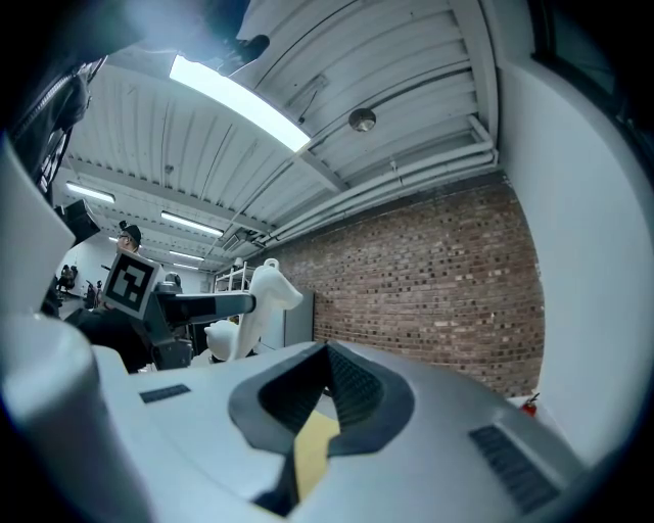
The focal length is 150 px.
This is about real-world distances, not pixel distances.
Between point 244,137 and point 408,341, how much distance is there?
8.493 feet

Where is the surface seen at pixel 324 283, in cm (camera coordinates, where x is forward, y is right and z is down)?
(211.8, -7.4, 29.1)

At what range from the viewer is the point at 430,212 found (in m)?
1.40

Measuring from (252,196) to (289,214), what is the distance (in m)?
0.72

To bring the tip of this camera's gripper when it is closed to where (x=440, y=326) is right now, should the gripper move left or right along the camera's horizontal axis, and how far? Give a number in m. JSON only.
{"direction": "right", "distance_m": 1.002}

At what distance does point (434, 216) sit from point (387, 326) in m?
1.24

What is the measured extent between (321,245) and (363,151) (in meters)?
1.38

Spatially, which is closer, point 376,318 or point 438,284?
point 438,284

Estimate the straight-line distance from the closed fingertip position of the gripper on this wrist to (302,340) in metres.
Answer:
2.02

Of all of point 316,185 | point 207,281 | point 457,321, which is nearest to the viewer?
point 457,321

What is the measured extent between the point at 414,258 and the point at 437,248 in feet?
0.82

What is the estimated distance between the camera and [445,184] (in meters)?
1.34

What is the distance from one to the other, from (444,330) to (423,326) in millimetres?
190

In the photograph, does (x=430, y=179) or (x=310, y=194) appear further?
(x=310, y=194)

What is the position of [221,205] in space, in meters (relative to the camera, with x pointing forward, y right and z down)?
(2.263, -1.878, -0.982)

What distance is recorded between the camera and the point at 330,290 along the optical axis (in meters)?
2.02

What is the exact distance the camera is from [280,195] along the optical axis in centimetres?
216.5

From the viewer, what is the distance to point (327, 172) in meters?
1.67

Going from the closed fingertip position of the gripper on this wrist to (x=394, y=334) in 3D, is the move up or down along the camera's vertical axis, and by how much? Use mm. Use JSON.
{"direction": "down", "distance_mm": 668}

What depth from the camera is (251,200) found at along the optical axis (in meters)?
2.24

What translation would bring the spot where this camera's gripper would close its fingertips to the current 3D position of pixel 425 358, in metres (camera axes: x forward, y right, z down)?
(1.050, 0.891, 0.830)

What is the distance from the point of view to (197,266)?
4131mm

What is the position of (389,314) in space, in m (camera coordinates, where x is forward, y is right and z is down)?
(1.479, 0.614, 0.529)

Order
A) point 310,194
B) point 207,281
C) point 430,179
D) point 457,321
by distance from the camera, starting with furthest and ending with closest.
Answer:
point 207,281 → point 310,194 → point 430,179 → point 457,321

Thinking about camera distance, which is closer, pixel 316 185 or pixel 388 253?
pixel 388 253

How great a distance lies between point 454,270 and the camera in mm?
1180

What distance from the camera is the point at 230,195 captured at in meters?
2.05
